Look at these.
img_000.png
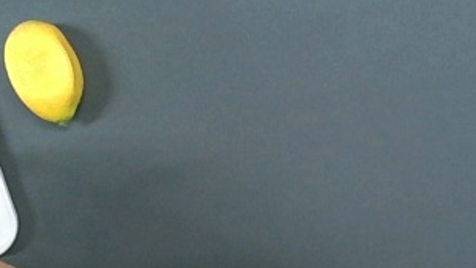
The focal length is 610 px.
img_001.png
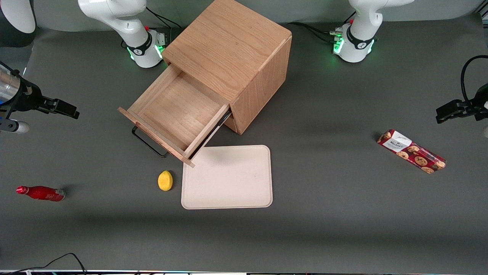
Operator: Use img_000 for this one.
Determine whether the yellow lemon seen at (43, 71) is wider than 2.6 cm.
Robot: yes
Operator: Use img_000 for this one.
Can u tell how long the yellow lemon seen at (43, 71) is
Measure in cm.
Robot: 8.5 cm
